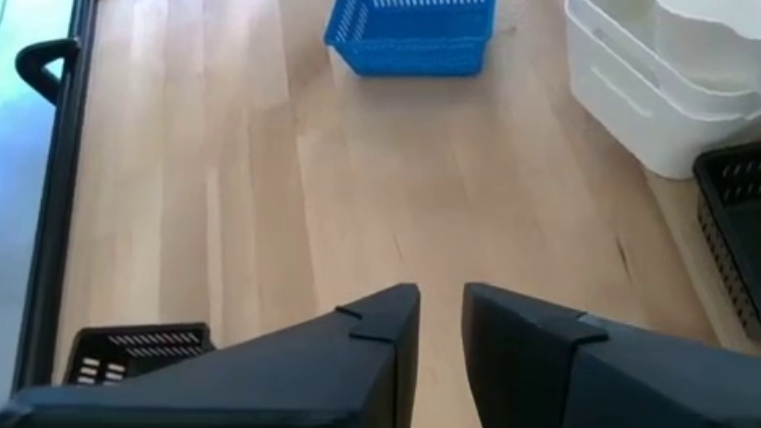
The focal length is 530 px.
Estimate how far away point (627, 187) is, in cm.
42.3
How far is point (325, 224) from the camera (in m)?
0.46
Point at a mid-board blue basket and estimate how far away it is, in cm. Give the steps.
Location: (416, 15)
Opposite edges: (331, 13), (494, 13)
Apparent size = 494 − 331 = 163 px
Physical size ≈ 16.4 cm
Depth = focal length × physical size ÷ apparent size = 530 × 16.4 ÷ 163 = 53.3 cm
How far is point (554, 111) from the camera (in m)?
0.47
